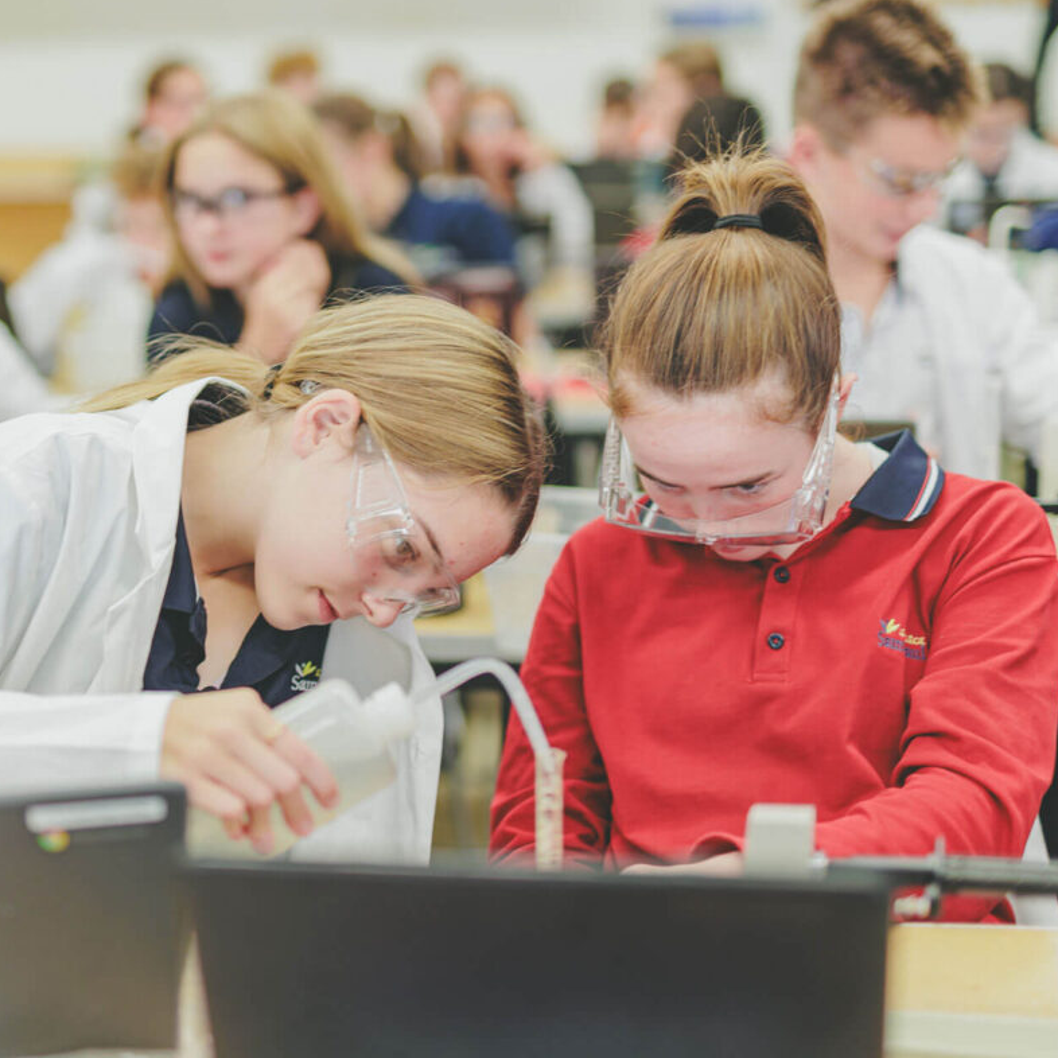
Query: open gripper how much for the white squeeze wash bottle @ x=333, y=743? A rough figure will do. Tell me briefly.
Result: It's about 8 cm across.
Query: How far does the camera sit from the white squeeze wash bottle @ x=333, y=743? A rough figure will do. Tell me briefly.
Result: That's 149 cm.
